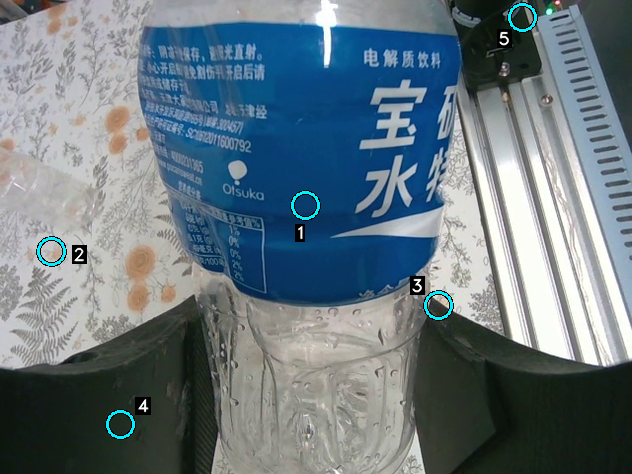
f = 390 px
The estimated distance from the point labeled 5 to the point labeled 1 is 45.4 cm.
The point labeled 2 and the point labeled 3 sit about 53.0 cm from each other.
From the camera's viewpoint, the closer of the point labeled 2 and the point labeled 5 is the point labeled 5.
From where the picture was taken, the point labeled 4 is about 6.5 cm away.
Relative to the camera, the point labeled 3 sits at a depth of 11.1 cm.
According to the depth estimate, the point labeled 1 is 5.9 cm from the camera.
